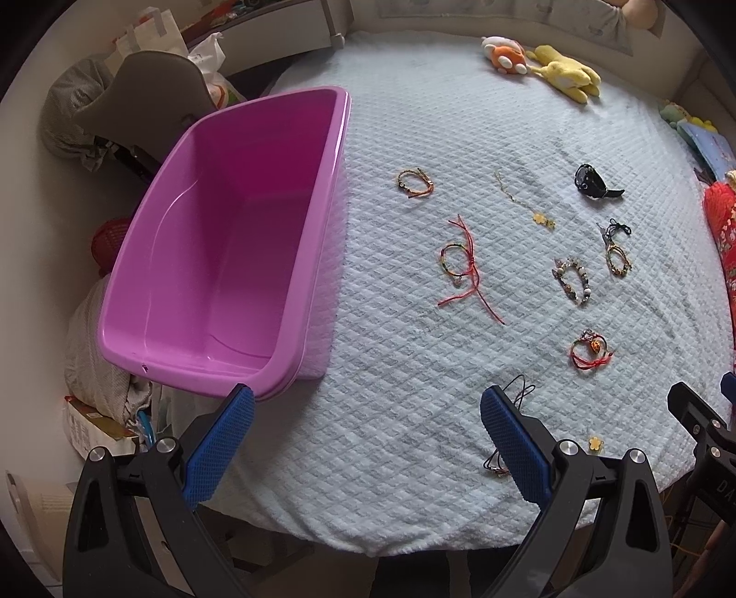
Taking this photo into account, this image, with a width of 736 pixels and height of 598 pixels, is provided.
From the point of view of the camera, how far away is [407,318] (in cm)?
35.4

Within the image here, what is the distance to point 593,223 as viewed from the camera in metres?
0.358

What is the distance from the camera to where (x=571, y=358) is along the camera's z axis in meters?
0.304

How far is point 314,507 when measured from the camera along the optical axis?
0.284 meters

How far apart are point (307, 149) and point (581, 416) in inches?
21.22

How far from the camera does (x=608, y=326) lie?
0.306m

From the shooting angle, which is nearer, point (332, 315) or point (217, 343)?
point (332, 315)

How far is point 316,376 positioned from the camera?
12.60 inches

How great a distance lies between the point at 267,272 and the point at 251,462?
27.5 centimetres

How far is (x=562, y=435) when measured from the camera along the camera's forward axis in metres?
0.275

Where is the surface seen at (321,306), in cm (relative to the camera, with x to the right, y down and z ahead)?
(-4.7, -0.2, 27.7)

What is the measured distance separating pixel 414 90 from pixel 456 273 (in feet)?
1.633

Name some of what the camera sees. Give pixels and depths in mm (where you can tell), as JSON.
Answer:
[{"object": "flower charm", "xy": [540, 219], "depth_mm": 375}, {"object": "black cord necklace", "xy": [518, 396]}, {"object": "black watch", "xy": [594, 182], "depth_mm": 354}, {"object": "purple tub", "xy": [230, 258], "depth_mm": 418}, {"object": "small red-and-gold bracelet", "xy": [415, 183]}, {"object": "heart charm", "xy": [593, 347], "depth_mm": 294}]

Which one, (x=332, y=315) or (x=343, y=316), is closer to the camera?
(x=332, y=315)

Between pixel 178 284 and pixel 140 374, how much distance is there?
0.184 m

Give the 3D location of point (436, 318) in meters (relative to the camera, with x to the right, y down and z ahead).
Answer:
(0.086, 0.013, 0.350)

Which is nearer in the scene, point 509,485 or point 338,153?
point 338,153

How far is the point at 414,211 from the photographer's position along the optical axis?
40.7 cm
